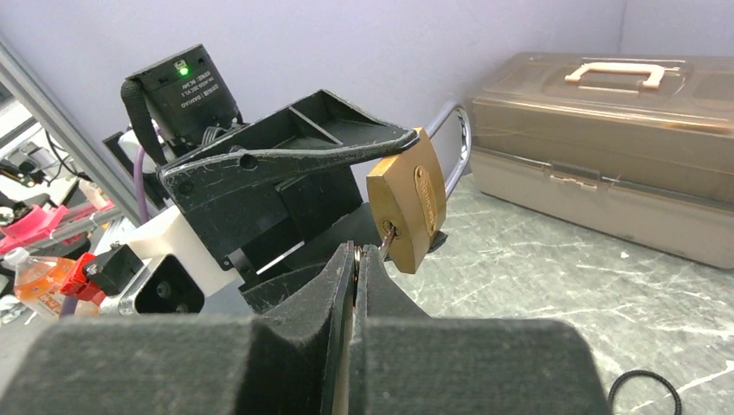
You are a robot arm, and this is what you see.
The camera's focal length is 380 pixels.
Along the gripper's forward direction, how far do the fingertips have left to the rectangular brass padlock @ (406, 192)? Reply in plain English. Moving straight along its axis, the tool tip reaches the level of the rectangular brass padlock @ (406, 192) after 30 millimetres.
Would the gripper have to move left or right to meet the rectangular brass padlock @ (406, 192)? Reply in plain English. Relative to the end effector, the rectangular brass padlock @ (406, 192) falls on the right.
